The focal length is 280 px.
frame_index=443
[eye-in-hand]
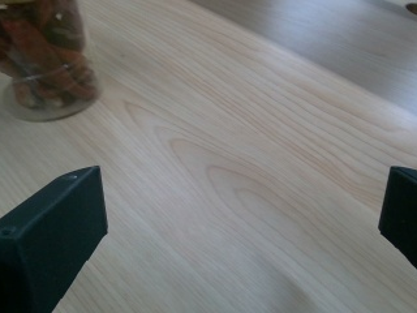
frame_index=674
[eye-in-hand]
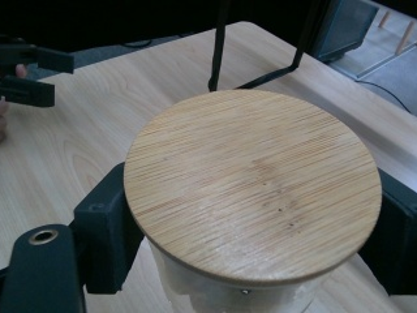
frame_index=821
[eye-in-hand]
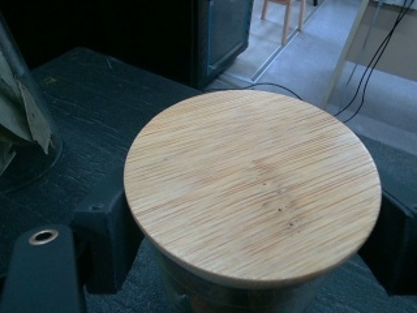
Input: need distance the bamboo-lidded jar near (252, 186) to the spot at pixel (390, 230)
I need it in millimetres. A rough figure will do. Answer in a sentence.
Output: The distance of the bamboo-lidded jar near (252, 186) from the spot at pixel (390, 230) is about 38 mm.
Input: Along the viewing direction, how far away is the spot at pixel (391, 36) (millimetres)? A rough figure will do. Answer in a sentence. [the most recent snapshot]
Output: The spot at pixel (391, 36) is at a depth of 1081 mm.
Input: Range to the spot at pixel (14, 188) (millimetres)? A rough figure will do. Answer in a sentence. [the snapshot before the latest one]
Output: Measured from the camera, the spot at pixel (14, 188) is 299 mm away.
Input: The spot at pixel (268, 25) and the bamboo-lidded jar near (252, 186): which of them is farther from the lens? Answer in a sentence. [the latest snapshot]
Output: Between the spot at pixel (268, 25) and the bamboo-lidded jar near (252, 186), the object deeper in the scene is the spot at pixel (268, 25).
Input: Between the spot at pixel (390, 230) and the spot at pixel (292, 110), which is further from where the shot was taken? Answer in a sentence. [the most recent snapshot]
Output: Given the spot at pixel (292, 110) and the spot at pixel (390, 230), the farther one from the lens is the spot at pixel (292, 110).
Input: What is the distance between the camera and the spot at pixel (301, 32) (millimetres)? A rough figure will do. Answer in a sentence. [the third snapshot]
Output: The z-distance from the camera to the spot at pixel (301, 32) is 2202 mm.
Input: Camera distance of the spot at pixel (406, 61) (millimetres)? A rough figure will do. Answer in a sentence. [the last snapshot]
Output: From the look of it, the spot at pixel (406, 61) is 1113 mm from the camera.
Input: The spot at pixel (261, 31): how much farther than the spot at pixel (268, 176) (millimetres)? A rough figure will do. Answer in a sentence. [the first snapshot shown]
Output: The spot at pixel (261, 31) is more remote from the camera than the spot at pixel (268, 176) by 102 mm.
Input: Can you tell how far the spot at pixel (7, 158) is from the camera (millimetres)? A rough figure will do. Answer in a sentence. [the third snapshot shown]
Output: The distance between the lens and the spot at pixel (7, 158) is 155 mm.
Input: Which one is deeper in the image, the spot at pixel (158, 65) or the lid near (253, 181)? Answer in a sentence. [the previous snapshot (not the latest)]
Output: When the lid near (253, 181) and the spot at pixel (158, 65) are compared by camera distance, the farther is the spot at pixel (158, 65).
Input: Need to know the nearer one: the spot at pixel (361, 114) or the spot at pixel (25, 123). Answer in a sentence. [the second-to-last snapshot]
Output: Depth-wise, of the spot at pixel (361, 114) and the spot at pixel (25, 123), the nearer is the spot at pixel (25, 123).
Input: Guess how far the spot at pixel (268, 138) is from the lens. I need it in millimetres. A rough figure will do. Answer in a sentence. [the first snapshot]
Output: Relative to the camera, the spot at pixel (268, 138) sits at a depth of 166 mm.
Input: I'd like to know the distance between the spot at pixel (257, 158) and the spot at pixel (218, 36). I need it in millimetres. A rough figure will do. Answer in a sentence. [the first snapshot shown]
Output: Going straight from the spot at pixel (257, 158) to the spot at pixel (218, 36) covers 134 mm.
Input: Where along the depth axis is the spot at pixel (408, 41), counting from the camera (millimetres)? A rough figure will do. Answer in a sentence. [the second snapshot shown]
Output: The range from the camera to the spot at pixel (408, 41) is 2121 mm.
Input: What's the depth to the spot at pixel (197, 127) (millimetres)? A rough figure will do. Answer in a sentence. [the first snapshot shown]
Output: Seen from the camera, the spot at pixel (197, 127) lies at a depth of 168 mm.
